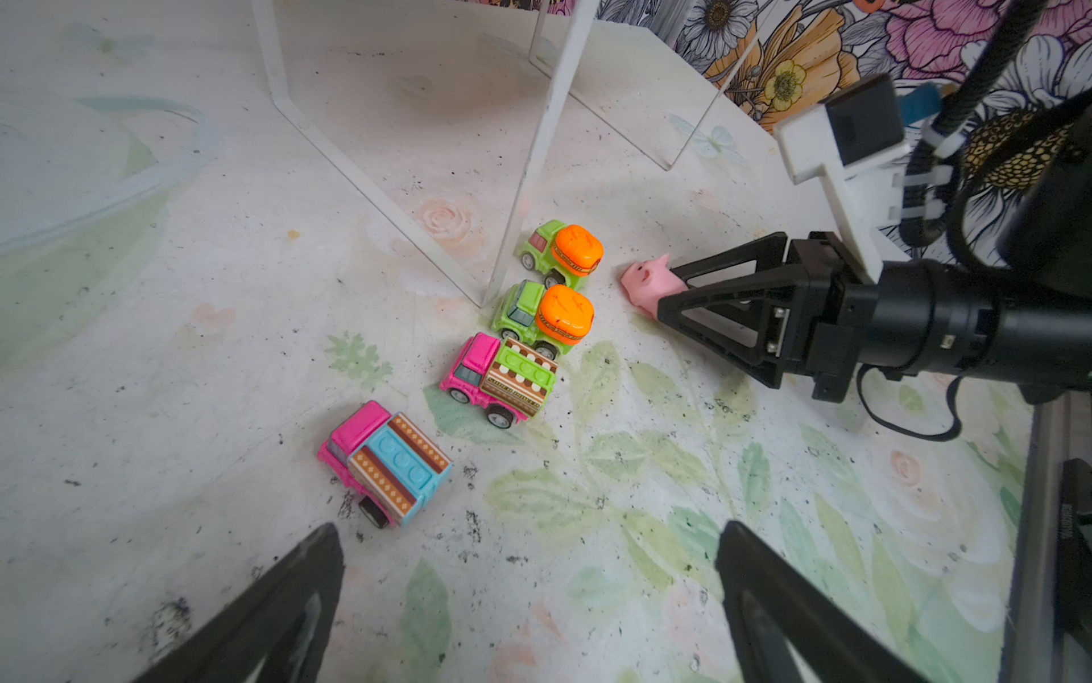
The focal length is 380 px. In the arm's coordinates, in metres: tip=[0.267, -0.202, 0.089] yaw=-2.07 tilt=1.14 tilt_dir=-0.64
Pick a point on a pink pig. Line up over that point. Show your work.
Pink pig: at (650, 283)
Where the gripper would land: (471, 587)
Error right in the picture ≈ 0.102 m
Error up in the picture ≈ 0.162 m
Picture right, in the arm's axes = (cos(yaw), sin(yaw)) = (cos(-2.07), sin(-2.07)) = (-0.479, -0.878)
Picture up, in the arm's axes = (-sin(yaw), cos(yaw)) = (0.878, -0.479)
Move = error right × picture right + error up × picture up = 0.102 × (-0.479, -0.878) + 0.162 × (0.878, -0.479) = (0.093, -0.167) m
Goal = tip + move = (0.267, -0.202) + (0.093, -0.167) = (0.360, -0.369) m
Length of the move = √(0.093² + (-0.167)²) = 0.191 m
Already lined up (within 0.02 m)? 0.191 ≥ 0.02, so no
